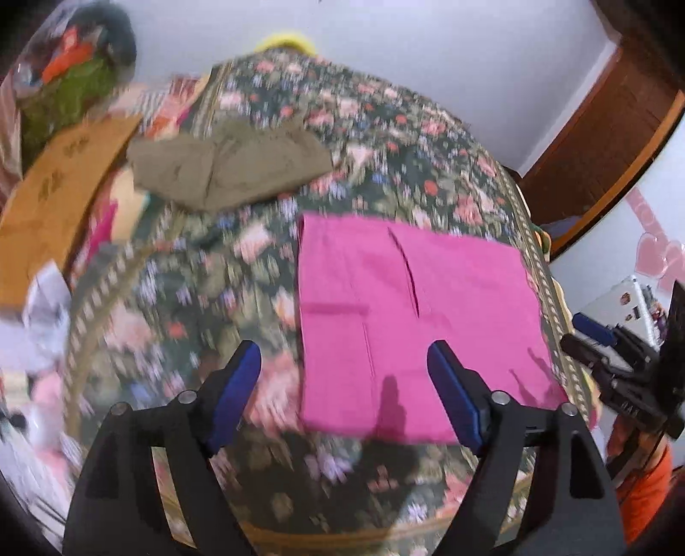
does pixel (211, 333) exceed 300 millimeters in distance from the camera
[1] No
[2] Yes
[1]

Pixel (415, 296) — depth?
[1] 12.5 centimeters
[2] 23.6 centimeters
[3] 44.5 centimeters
[2]

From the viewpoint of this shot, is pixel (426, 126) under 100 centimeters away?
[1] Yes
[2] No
[1]

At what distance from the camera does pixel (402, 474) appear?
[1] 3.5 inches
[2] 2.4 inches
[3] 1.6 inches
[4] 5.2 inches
[4]

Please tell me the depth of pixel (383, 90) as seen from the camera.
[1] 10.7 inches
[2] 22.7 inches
[2]

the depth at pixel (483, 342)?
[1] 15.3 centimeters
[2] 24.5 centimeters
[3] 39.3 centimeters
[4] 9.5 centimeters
[2]

